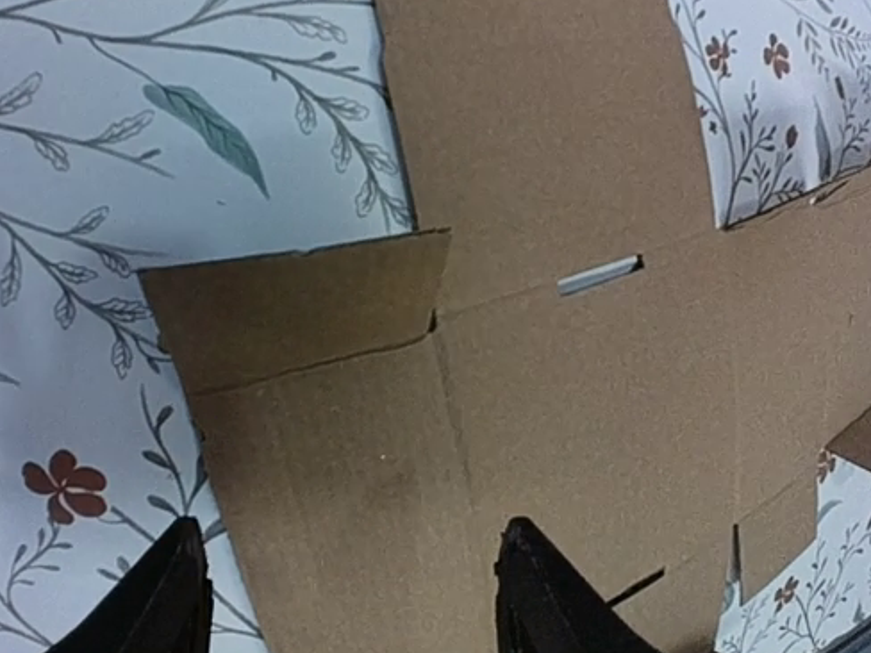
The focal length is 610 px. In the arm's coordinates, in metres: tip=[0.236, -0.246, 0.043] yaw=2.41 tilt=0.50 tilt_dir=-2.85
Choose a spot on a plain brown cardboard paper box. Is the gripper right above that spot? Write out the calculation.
Plain brown cardboard paper box: at (398, 395)
Where the gripper would land: (304, 466)
Offset right in the picture ≈ 0.022 m
Offset up in the picture ≈ 0.016 m
Picture right, in the arm's axes = (cos(yaw), sin(yaw)) = (cos(2.41), sin(2.41)) = (-0.744, 0.668)
Picture up, in the arm's axes = (-sin(yaw), cos(yaw)) = (-0.668, -0.744)
Move = offset right × picture right + offset up × picture up = 0.022 × (-0.744, 0.668) + 0.016 × (-0.668, -0.744) = (-0.027, 0.003) m
Target = tip + move = (0.236, -0.246) + (-0.027, 0.003) = (0.209, -0.243) m
Length of the move = √((-0.027)² + 0.003²) = 0.027 m
Lined up (within 0.02 m)? 0.027 ≥ 0.02, so no
